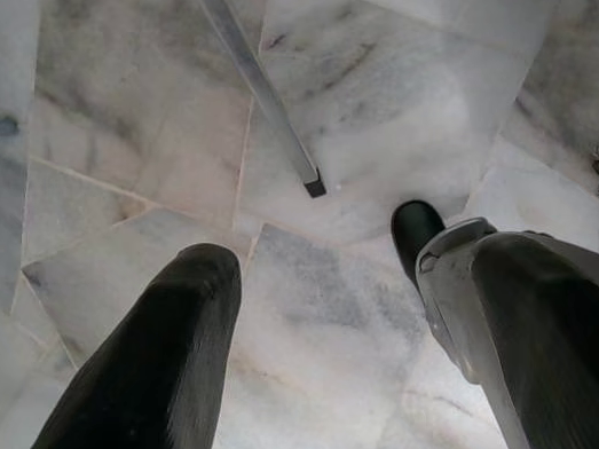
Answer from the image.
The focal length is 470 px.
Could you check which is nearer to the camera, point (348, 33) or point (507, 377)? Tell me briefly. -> Point (507, 377), it seems.
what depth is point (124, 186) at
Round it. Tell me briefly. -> About 67 centimeters.
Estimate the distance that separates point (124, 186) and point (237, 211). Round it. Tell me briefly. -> Close to 17 centimeters.
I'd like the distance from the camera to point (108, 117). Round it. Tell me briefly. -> Looks like 66 centimeters.
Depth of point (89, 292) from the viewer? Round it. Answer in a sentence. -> I'd say 70 centimeters.
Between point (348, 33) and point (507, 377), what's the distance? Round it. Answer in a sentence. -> It's about 58 centimeters.
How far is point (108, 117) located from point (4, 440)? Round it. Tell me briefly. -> Estimated: 55 centimeters.
